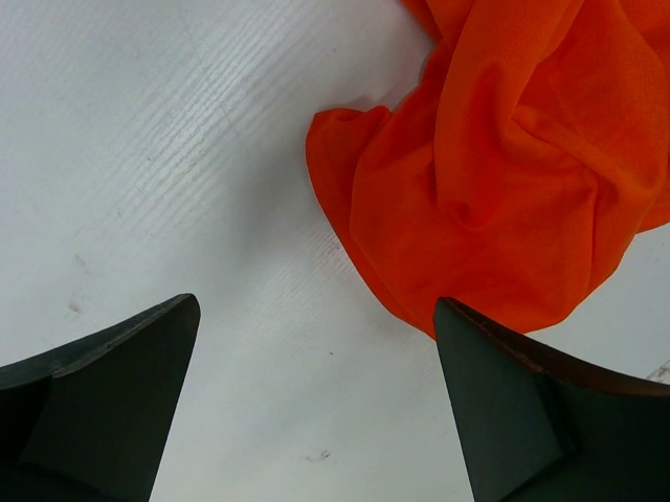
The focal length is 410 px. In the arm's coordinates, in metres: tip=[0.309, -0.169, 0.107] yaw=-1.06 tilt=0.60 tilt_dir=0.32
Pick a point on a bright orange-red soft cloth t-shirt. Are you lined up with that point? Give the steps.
Bright orange-red soft cloth t-shirt: pixel (504, 190)
Spot straight below the gripper: (301, 243)
Error right in the picture: about 0.089 m
Error up in the picture: about 0.035 m
Picture right, in the arm's axes = (cos(yaw), sin(yaw)) = (cos(-1.06), sin(-1.06)) = (0.489, -0.872)
Picture up, in the arm's axes = (-sin(yaw), cos(yaw)) = (0.872, 0.489)
Move = error right * picture right + error up * picture up = 0.089 * (0.489, -0.872) + 0.035 * (0.872, 0.489) = (0.074, -0.060) m
New position = tip + move = (0.309, -0.169) + (0.074, -0.060) = (0.383, -0.229) m
Distance to move = sqrt(0.074^2 + (-0.060)^2) = 0.095 m
Lined up (within 0.02 m)? 0.095 >= 0.02, so no
